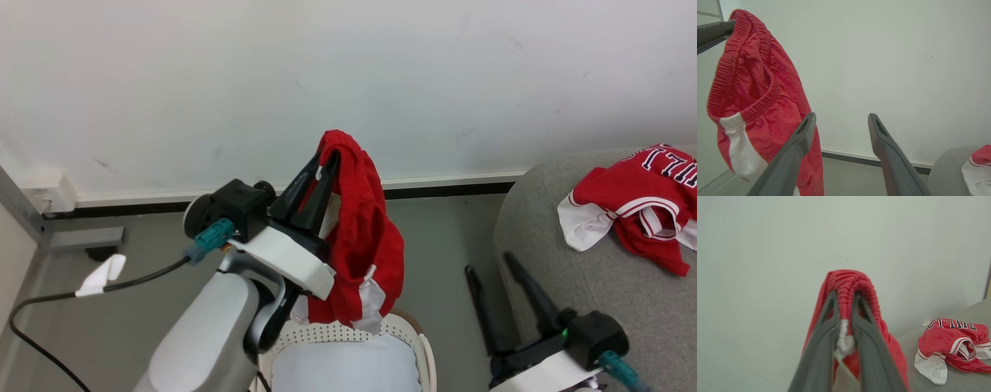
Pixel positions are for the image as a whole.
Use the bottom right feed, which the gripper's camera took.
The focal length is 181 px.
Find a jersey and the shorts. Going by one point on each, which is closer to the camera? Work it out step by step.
Jersey: pixel (953, 344), depth ≈ 46.5 cm
Shorts: pixel (846, 287), depth ≈ 9.3 cm
Comparison: 9.3 < 46.5
Answer: shorts
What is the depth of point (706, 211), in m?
0.44
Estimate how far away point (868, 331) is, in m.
0.07
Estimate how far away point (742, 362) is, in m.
0.57
